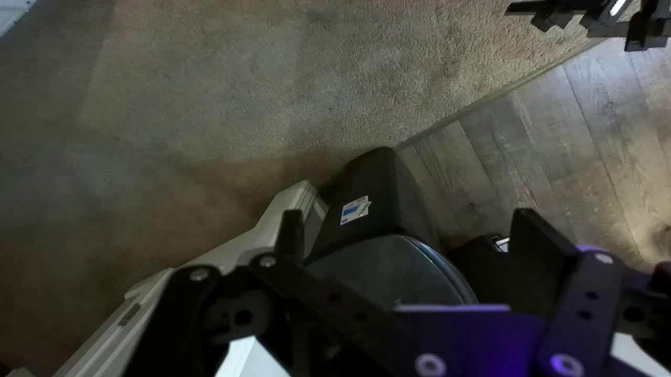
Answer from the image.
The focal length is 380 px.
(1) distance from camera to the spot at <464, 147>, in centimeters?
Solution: about 124.5 centimeters
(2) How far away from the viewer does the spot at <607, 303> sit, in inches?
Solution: about 3.5 inches
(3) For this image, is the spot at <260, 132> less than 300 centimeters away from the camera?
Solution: yes
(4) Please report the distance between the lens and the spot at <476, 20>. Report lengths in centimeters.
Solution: about 108.9 centimeters
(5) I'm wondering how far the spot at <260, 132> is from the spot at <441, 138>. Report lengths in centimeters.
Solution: about 59.9 centimeters
